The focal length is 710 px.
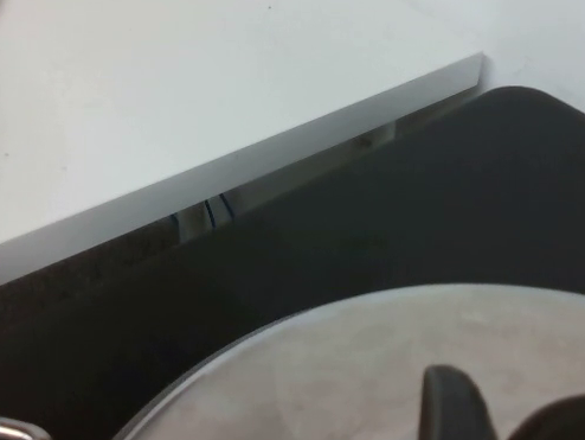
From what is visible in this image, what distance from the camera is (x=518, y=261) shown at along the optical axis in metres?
0.349

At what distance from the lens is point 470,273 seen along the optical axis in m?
0.343

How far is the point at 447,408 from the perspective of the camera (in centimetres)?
9.9

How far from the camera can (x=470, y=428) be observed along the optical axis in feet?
0.308
